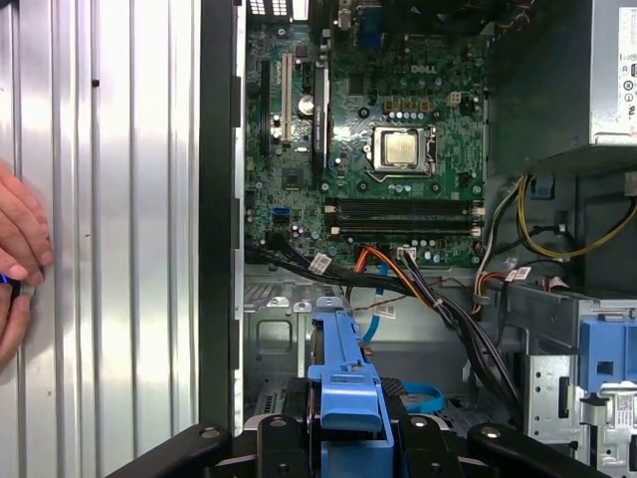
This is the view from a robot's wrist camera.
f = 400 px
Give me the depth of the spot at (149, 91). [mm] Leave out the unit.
413
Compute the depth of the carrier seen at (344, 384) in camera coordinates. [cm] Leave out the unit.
12.5
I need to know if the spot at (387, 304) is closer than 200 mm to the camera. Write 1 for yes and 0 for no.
0
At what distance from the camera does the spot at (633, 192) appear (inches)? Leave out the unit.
13.2
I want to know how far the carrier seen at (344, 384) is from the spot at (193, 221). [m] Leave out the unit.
0.330
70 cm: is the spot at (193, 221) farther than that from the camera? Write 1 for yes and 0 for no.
0
